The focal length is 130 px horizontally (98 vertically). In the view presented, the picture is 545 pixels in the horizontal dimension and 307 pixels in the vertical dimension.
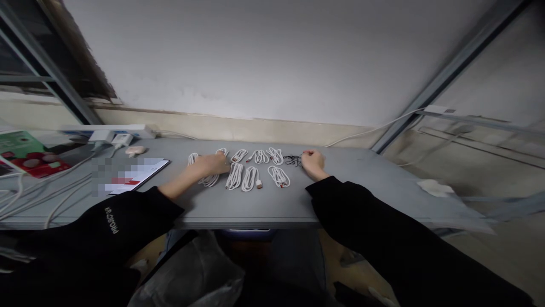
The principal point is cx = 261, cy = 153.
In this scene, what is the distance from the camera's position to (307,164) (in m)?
0.353

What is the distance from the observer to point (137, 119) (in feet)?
1.604

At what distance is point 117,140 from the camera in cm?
44.4

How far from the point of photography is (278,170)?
14.99 inches

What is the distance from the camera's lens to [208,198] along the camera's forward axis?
0.284 meters

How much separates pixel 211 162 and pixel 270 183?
0.160 meters

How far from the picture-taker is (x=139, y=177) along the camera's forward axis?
1.038 ft

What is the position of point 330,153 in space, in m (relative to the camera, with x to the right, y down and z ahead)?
(0.290, -0.002, 0.568)

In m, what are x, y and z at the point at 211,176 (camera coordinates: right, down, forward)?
(-0.121, 0.074, 0.327)

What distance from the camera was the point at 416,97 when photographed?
0.460 m

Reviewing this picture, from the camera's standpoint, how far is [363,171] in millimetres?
429

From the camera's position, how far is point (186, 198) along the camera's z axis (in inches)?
9.78

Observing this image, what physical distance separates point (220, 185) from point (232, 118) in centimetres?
33.7

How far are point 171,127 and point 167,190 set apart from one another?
0.393m

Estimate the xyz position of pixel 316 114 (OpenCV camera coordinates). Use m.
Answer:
(0.209, -0.200, 0.511)

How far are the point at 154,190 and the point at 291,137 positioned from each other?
0.491 metres

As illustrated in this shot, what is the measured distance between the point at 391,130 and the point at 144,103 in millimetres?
938

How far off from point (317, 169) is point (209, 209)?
271mm
